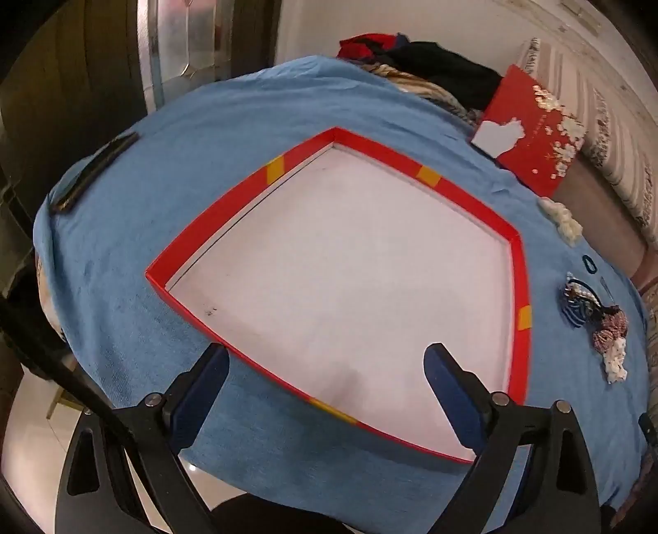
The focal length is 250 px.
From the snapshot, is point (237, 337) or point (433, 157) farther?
point (433, 157)

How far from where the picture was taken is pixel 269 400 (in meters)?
0.17

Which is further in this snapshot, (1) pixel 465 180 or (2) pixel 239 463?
(1) pixel 465 180

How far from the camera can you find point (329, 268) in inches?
8.83

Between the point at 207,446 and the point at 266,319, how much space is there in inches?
4.47

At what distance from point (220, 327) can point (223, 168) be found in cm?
21.0

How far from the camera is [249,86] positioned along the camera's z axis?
0.49m

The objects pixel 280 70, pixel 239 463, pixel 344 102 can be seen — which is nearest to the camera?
pixel 239 463

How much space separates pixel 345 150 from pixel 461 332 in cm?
28.8

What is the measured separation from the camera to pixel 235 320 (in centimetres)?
18.5

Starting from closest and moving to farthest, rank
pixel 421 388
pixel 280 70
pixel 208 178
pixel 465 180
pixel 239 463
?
pixel 239 463 → pixel 421 388 → pixel 208 178 → pixel 465 180 → pixel 280 70

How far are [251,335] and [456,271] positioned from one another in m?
0.22

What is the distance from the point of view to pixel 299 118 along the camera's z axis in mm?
390

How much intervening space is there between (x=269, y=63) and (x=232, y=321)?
1067 millimetres

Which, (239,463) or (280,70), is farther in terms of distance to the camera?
(280,70)

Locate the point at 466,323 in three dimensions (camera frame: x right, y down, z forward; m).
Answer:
(0.137, 0.047, 0.219)

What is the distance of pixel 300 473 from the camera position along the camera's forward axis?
5.56 inches

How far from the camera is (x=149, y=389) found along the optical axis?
5.93 inches

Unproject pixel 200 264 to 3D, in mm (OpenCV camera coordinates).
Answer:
(-112, -9, 204)

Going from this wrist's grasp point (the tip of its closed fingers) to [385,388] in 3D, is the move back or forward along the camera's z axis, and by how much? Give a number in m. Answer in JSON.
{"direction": "forward", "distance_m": 0.046}

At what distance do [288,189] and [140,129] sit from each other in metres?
0.40

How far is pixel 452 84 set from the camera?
1.621 ft

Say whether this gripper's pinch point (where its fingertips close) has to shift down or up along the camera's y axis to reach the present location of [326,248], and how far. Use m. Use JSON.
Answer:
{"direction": "up", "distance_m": 0.060}

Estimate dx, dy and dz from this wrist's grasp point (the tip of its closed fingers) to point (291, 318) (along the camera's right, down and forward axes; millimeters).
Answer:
(-28, -1, 64)

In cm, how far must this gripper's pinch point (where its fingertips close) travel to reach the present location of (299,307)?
7.3

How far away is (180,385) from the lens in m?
0.07

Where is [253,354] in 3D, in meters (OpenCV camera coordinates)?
(-0.054, 0.058, 0.174)
